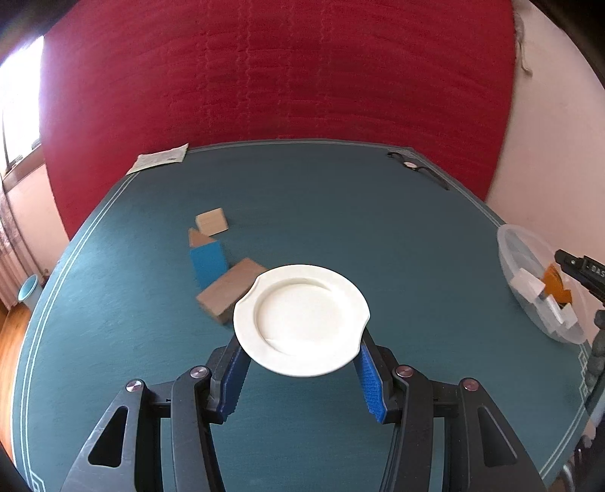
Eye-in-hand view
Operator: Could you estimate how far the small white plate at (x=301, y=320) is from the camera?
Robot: 11.2 centimeters
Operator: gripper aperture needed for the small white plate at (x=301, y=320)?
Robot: 6.2 centimeters
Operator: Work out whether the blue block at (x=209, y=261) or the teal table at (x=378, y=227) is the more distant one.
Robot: the teal table
